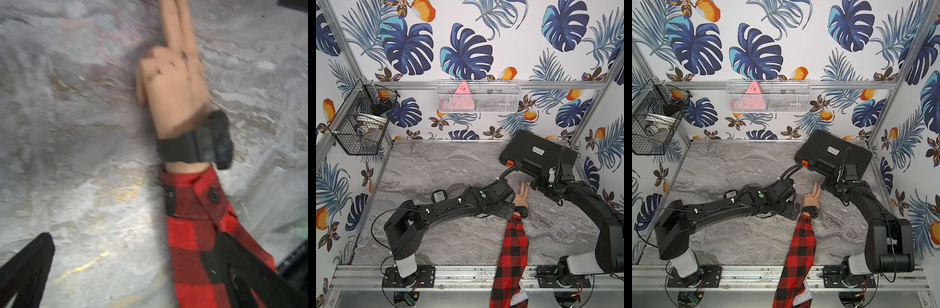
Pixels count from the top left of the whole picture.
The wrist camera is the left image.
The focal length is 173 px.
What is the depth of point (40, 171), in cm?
18.2
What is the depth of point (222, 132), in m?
0.152
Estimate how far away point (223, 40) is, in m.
0.237
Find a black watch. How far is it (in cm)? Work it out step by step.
Position in the image: (198, 144)
Opposite edges: (158, 151), (230, 137)
Span in pixels = √((230 - 158)² + (151 - 137)²) = 73 px
Real span ≈ 6.7 cm
Depth = focal length × real span / span in pixels = 173 × 6.7 / 73 = 15.9 cm
